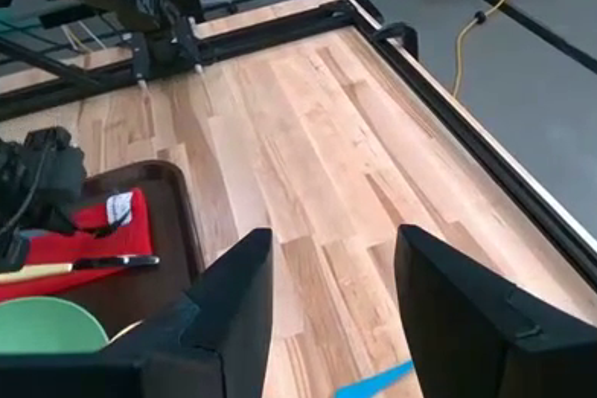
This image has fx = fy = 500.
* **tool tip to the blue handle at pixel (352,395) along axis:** 24 cm
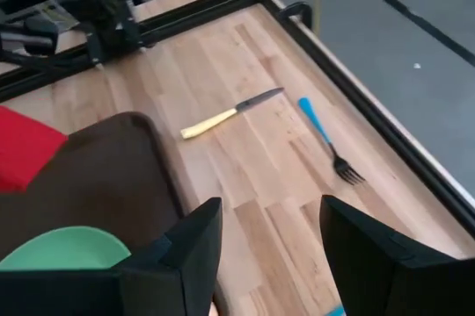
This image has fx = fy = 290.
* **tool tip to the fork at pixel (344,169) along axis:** 32 cm
